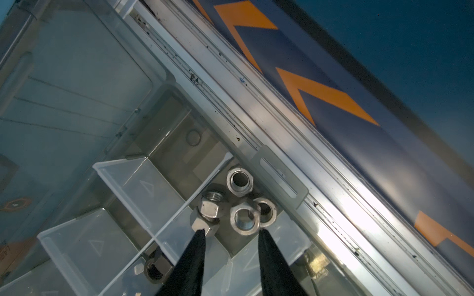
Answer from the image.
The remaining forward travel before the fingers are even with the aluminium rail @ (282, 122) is 12.6 centimetres.
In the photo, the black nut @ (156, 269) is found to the left of the gripper.
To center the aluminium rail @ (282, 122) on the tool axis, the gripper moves 6.3 centimetres right and 1.9 centimetres up.
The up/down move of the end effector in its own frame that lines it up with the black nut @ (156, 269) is 8.2 centimetres down.
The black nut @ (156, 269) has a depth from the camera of 15.7 centimetres.
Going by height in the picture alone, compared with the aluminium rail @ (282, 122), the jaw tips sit lower.
